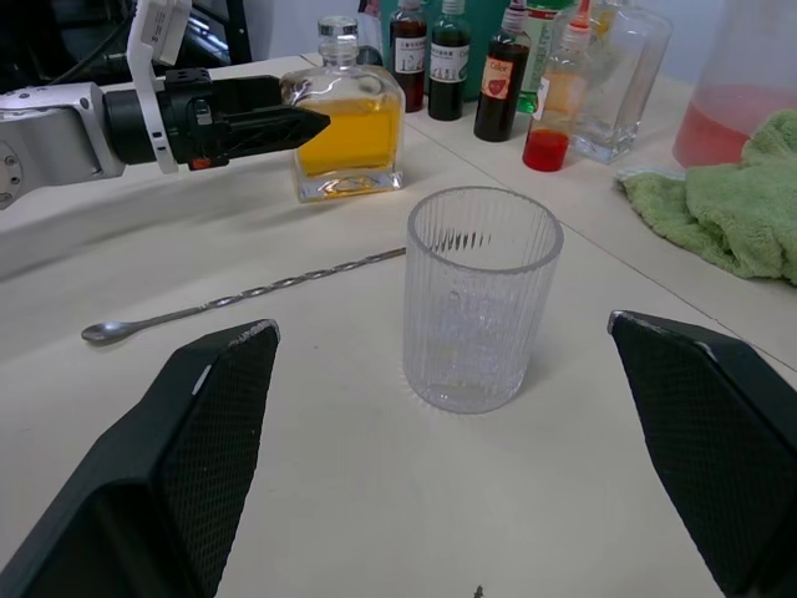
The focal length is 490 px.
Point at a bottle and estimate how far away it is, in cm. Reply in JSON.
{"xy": [511, 44], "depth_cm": 43.8}
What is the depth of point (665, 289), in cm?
33.0
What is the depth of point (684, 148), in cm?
45.1
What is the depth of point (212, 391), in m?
0.07
